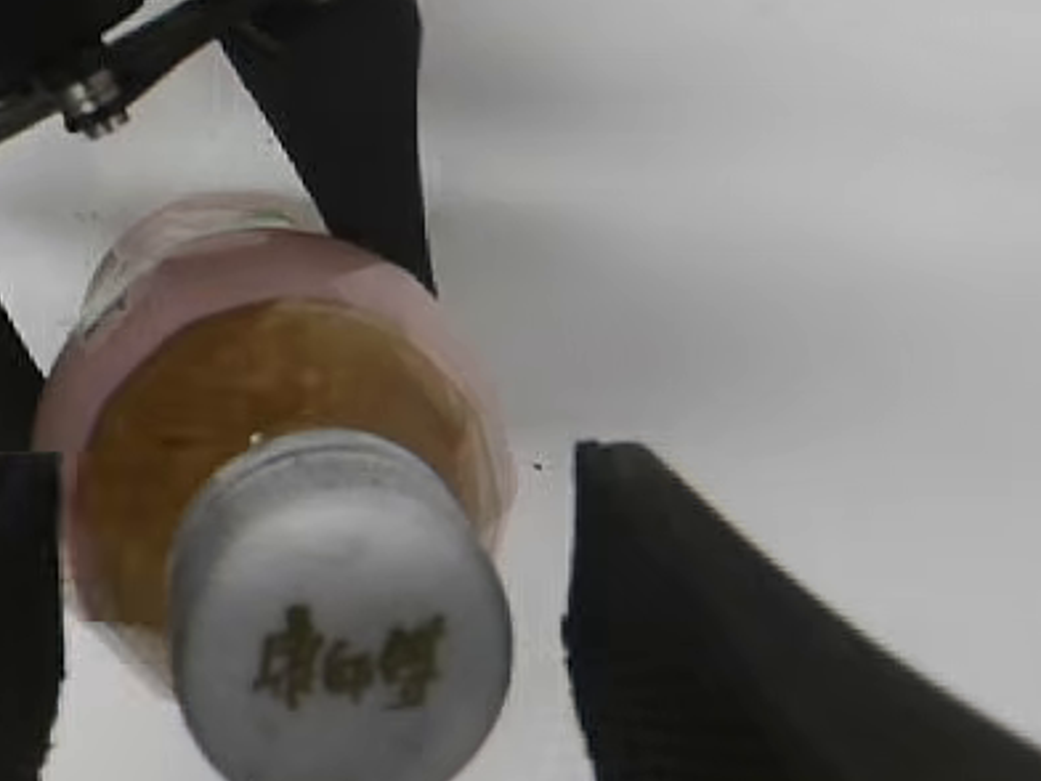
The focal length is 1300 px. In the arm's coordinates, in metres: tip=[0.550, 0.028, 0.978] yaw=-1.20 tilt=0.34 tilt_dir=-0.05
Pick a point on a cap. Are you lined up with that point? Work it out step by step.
Cap: pixel (338, 622)
Going straight down, the gripper lands at: (325, 548)
Gap right in the image ≈ 0.000 m
Gap up in the image ≈ -0.004 m
Image right, in the arm's axes = (cos(yaw), sin(yaw)) = (cos(-1.20), sin(-1.20)) = (0.362, -0.932)
Image up, in the arm's axes = (-sin(yaw), cos(yaw)) = (0.932, 0.362)
Move = gap right * image right + gap up * image up = 0.000 * (0.362, -0.932) + (-0.004) * (0.932, 0.362) = (-0.004, -0.001) m
Goal = tip + move = (0.550, 0.028) + (-0.004, -0.001) = (0.546, 0.027) m
Length of the move = sqrt((-0.004)^2 + (-0.001)^2) = 0.004 m
Lined up (within 0.02 m)? 0.004 < 0.02, so yes
